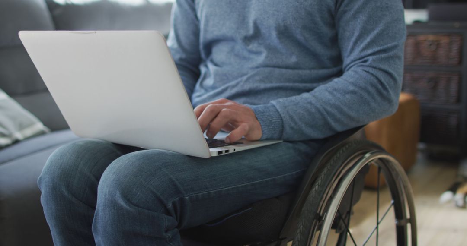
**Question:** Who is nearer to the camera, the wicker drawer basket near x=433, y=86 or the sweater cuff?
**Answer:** sweater cuff

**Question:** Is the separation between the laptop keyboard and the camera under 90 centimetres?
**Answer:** No.

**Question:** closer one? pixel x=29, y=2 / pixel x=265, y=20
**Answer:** pixel x=265, y=20

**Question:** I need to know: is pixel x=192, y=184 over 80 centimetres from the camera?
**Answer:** Yes.

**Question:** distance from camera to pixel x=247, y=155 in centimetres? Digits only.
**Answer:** 155

